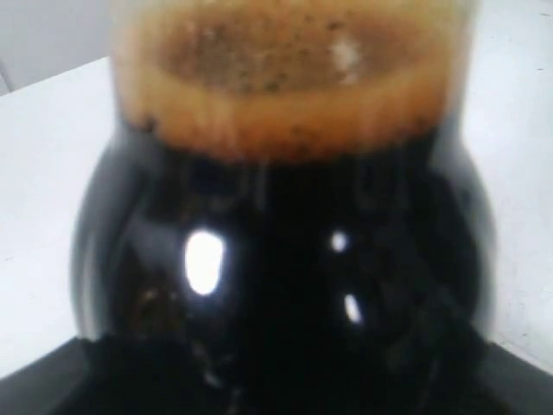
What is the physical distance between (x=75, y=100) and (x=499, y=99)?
17.04 inches

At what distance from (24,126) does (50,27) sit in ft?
0.484

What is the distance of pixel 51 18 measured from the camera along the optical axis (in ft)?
1.640

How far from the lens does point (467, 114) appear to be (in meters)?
0.390

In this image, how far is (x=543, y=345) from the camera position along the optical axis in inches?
8.35

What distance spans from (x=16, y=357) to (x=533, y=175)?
0.354 m

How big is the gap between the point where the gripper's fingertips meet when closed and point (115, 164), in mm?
292

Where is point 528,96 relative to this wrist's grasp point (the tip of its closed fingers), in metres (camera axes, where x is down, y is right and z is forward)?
(-0.118, 0.234, 0.281)

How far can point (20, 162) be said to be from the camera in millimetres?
381

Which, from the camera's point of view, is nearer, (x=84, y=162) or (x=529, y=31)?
(x=84, y=162)

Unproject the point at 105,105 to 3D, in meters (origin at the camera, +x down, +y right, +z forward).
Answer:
(-0.089, -0.181, 0.457)

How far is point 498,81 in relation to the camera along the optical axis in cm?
42.9

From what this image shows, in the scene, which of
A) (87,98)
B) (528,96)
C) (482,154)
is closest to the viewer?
(482,154)

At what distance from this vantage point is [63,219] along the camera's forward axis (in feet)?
1.049

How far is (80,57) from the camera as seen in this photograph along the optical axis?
1.731 ft

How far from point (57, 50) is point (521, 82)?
51.4 centimetres

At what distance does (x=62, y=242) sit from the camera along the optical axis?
0.988ft

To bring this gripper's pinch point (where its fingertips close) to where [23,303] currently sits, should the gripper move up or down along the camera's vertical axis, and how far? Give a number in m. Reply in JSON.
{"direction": "down", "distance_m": 0.038}

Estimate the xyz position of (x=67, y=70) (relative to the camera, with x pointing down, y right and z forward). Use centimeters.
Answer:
(-14.4, -25.4, 52.6)

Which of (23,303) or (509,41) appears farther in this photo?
(509,41)

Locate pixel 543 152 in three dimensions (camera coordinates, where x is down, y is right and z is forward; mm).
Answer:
(-28, 209, 334)

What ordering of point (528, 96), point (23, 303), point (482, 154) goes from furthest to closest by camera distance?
point (528, 96), point (482, 154), point (23, 303)

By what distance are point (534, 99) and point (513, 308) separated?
247 mm

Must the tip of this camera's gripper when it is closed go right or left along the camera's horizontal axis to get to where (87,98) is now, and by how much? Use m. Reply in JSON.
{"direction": "left", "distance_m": 0.208}

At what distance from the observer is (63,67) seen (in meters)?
0.523

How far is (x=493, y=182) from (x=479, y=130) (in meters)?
0.072

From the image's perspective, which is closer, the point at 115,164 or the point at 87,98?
the point at 115,164
